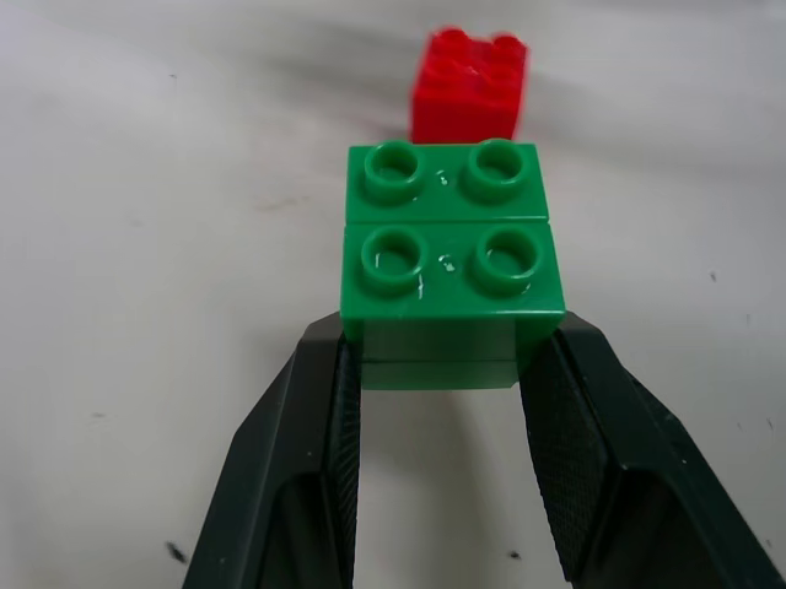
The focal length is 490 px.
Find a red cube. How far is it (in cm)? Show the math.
Location: (470, 85)
Edge pixels: (415, 83), (524, 94)
Size in pixels = √((524 − 415)² + (94 − 83)²) = 110 px
Actual size ≈ 3.1 cm
Depth = focal length × actual size ÷ size in pixels = 490 × 3.1 ÷ 110 = 13.8 cm
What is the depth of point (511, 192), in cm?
8.4
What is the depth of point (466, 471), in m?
0.109
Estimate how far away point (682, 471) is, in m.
0.061
